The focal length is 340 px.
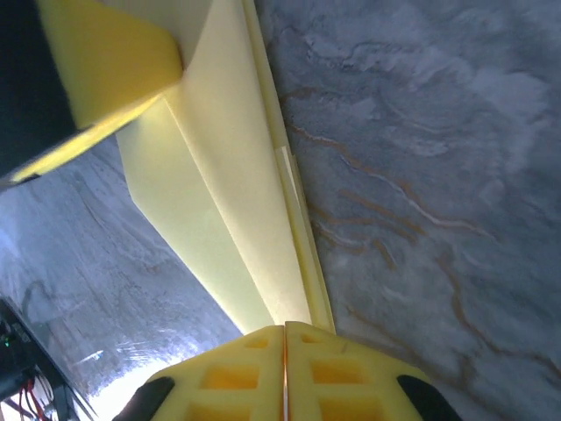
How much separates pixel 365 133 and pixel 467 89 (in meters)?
0.022

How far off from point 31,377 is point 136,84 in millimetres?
407

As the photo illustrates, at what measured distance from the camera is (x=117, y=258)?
18.1 centimetres

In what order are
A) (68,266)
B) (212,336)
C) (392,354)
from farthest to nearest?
(68,266) > (212,336) > (392,354)

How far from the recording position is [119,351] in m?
0.209

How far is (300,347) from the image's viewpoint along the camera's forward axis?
7.5cm

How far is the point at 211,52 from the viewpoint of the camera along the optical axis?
100 mm

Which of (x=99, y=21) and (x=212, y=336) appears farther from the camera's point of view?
(x=212, y=336)

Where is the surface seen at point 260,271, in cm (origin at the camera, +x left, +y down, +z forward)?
(0.7, 1.9, 10.9)

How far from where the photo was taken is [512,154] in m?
0.062

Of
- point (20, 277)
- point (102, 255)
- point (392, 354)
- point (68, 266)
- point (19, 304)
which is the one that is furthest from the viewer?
point (19, 304)

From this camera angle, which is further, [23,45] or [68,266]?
[68,266]

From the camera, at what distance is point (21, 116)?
8.2 cm

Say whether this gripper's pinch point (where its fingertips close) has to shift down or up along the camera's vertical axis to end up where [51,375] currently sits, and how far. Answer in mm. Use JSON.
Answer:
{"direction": "down", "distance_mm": 124}

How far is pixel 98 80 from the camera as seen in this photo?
88mm

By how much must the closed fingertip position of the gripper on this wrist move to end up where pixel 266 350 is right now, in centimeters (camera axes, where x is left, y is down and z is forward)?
(0.5, -0.5, -1.8)

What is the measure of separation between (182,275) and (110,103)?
0.252ft

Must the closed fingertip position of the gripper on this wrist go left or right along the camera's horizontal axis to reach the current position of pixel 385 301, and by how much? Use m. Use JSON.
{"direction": "right", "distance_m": 0.025}

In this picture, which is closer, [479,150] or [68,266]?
[479,150]

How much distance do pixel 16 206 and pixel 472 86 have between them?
34.9 cm

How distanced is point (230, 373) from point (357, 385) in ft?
0.089

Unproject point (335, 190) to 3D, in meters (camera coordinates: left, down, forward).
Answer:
(-0.014, -0.005, 0.088)

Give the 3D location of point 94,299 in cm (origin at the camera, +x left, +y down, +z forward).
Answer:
(12.1, 5.7, 21.8)

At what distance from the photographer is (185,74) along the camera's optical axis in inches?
4.32

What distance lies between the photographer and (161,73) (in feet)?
0.339

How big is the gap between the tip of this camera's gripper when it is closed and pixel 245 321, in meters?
0.032

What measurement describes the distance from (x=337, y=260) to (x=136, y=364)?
16.4 centimetres
